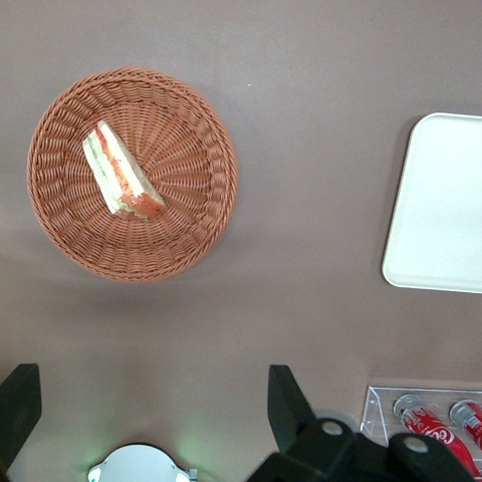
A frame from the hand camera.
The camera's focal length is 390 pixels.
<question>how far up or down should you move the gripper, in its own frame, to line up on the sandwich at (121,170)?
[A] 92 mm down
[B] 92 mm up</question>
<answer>[B]</answer>
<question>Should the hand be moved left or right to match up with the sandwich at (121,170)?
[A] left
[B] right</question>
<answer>[A]</answer>
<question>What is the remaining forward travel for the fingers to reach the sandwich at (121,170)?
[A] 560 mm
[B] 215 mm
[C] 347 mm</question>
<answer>[C]</answer>
